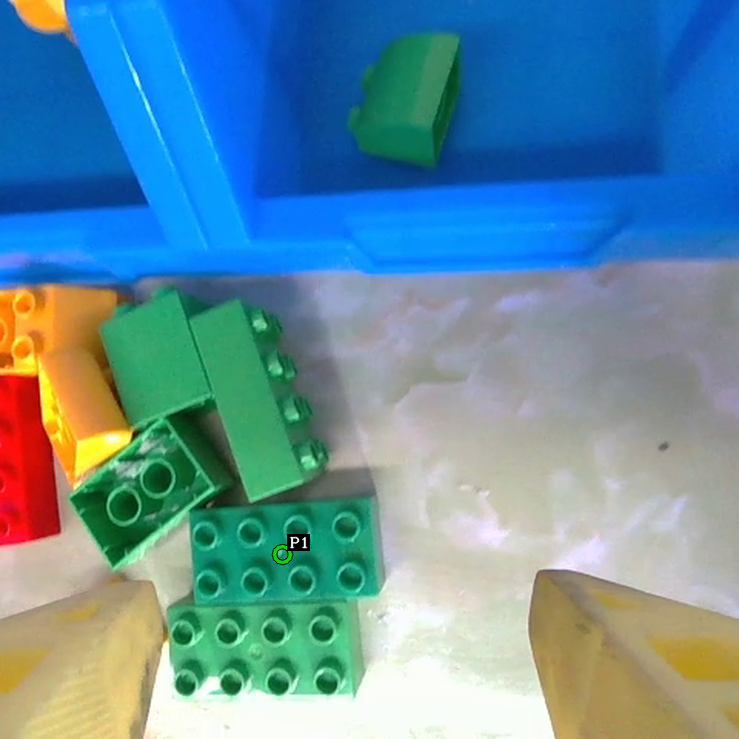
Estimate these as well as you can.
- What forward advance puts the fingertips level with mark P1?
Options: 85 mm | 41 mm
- 85 mm
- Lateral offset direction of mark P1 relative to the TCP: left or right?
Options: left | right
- left
